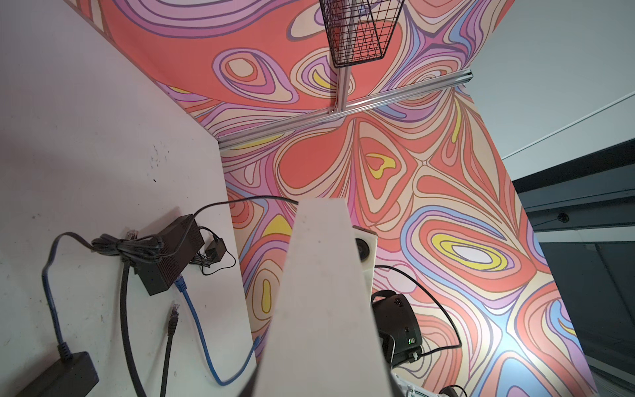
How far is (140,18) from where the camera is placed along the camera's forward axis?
0.40 metres

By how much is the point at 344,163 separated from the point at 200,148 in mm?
454

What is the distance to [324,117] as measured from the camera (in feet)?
2.66

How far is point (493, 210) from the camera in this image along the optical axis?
73.2cm

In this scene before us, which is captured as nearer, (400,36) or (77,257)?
(77,257)

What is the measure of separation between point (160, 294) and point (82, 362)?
13.8 centimetres

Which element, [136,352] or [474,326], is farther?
[474,326]

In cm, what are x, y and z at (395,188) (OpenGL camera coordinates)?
(26.0, 2.0, -76.3)

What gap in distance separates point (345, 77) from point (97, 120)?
0.56 meters

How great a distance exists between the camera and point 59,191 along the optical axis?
0.25m

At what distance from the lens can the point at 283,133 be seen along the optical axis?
82.9 cm

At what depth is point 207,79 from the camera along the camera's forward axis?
0.56 metres

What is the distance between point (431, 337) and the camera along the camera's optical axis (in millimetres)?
676

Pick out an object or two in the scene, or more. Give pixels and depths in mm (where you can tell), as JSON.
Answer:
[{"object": "black power brick", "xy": [168, 254], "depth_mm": 348}, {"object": "blue cable", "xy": [195, 323]}]

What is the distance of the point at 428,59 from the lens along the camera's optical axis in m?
0.72

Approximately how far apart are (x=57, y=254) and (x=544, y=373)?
1113 mm

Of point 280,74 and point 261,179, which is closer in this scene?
point 280,74

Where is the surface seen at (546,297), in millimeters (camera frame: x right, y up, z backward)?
(696, -295, -681)
